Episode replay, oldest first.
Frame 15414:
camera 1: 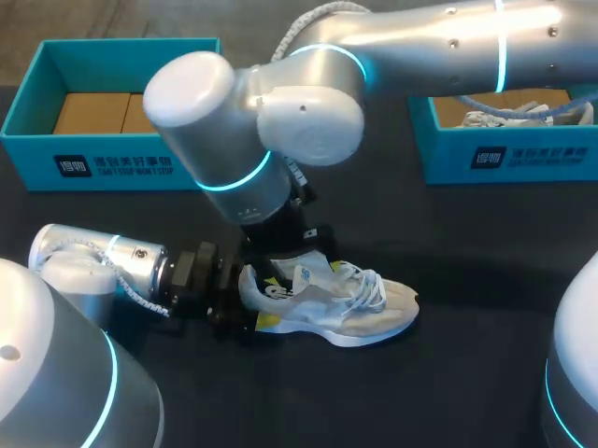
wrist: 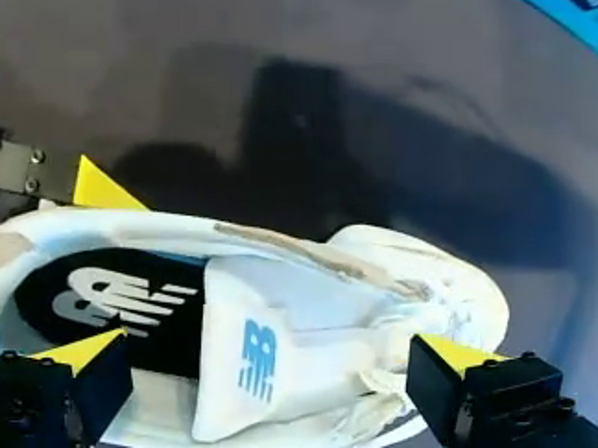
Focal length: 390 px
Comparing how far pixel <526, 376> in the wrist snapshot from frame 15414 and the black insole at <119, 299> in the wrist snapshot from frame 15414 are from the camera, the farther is the black insole at <119, 299> in the wrist snapshot from frame 15414.
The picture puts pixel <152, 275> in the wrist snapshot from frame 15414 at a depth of 0.154 m.
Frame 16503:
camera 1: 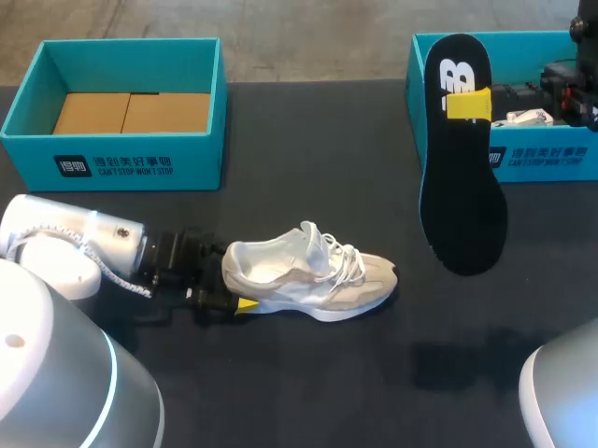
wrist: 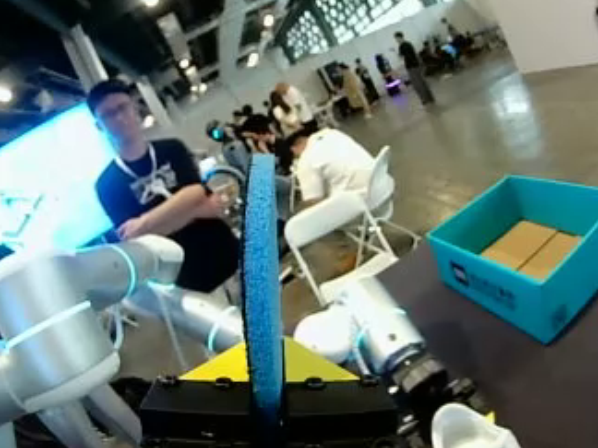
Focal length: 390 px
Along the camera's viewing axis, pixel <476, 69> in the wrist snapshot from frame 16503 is 6.498 m out.
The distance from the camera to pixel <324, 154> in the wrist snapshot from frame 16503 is 2.322 m.
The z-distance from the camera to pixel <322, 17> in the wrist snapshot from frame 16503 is 6.941 m.
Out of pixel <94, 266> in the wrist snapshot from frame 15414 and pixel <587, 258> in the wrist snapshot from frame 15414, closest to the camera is pixel <94, 266> in the wrist snapshot from frame 15414.
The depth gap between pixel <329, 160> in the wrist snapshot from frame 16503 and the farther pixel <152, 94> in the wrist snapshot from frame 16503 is 4.266 m.
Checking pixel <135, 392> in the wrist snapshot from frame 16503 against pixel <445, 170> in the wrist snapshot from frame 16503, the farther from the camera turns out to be pixel <445, 170> in the wrist snapshot from frame 16503.
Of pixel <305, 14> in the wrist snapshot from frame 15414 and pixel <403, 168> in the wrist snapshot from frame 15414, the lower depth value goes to pixel <305, 14> in the wrist snapshot from frame 15414.
